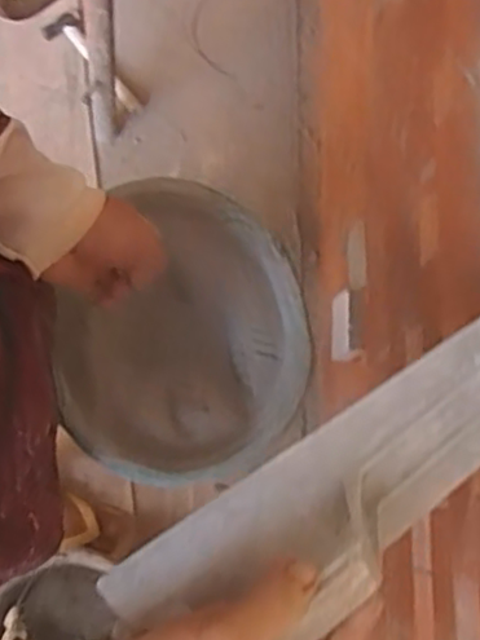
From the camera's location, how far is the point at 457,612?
72.2cm

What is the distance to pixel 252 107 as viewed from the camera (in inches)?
60.65

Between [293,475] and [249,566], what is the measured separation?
57mm

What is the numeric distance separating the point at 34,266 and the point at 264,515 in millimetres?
213

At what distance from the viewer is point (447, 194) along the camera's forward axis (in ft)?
2.609

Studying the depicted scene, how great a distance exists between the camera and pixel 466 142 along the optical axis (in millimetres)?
738

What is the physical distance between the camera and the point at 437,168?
82.7 cm

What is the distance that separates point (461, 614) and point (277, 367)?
0.259 meters

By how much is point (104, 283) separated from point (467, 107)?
368 mm

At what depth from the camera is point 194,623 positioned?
0.424 meters

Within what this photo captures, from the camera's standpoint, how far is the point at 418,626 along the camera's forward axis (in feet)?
2.763

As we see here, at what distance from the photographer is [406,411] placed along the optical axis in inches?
20.10

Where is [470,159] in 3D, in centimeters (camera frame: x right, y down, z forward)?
(20.3, -14.5, 73.1)

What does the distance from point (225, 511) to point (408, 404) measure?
0.422ft

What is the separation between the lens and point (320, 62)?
5.026 feet

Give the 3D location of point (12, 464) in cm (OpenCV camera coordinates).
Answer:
(-16.0, 9.9, 57.6)

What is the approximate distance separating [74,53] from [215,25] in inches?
11.26

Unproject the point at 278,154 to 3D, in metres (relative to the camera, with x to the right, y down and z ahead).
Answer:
(0.071, -0.312, 1.508)
